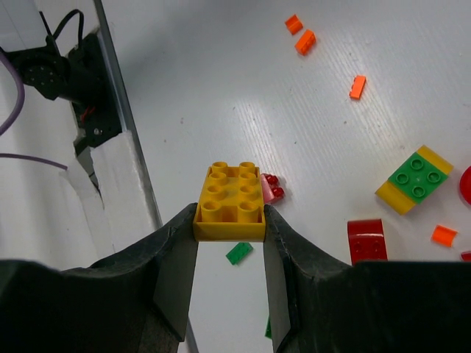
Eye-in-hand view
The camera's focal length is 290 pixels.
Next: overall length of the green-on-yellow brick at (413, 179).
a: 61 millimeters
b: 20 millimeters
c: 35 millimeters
a
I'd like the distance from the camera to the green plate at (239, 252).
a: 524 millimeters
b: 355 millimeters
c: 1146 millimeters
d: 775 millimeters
b
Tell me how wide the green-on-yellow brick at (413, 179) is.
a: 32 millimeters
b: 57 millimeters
a
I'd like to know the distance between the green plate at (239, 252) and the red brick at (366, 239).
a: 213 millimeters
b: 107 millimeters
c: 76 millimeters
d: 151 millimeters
d
